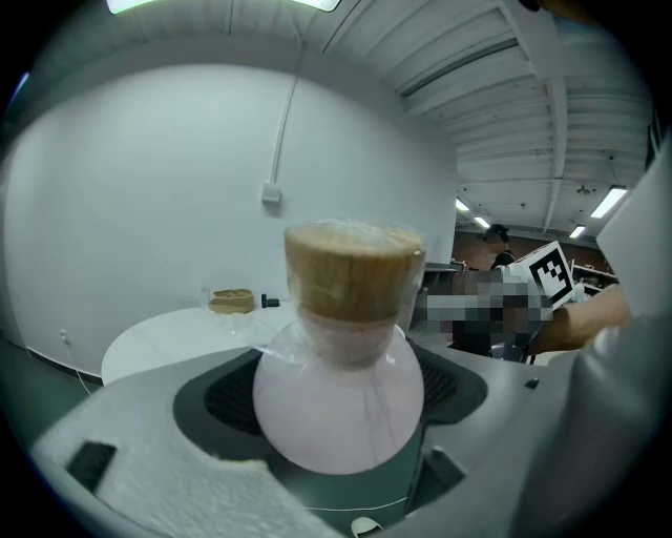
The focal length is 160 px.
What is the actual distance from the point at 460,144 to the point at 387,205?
5.565 ft

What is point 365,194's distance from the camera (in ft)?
3.313

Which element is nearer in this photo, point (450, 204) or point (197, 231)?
point (197, 231)

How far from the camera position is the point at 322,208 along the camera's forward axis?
89.4 centimetres

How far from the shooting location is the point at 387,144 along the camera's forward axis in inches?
40.03

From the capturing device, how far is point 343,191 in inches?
36.68

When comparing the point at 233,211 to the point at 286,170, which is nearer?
the point at 233,211

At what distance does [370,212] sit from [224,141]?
968mm

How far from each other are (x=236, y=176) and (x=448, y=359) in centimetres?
95.0

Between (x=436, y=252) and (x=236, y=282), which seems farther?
(x=436, y=252)

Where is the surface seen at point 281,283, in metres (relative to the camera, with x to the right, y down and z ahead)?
(-0.311, 0.084, 0.866)

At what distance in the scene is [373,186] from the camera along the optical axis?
1.025m

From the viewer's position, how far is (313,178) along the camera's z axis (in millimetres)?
829

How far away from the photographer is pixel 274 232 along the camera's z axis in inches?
31.37

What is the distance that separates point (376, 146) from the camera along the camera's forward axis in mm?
975

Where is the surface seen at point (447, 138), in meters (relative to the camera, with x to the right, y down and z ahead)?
(1.369, -1.611, 1.388)

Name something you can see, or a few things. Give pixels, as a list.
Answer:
- bottle (339,394)
- table (169,336)

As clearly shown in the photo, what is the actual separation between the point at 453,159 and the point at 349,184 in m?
1.693
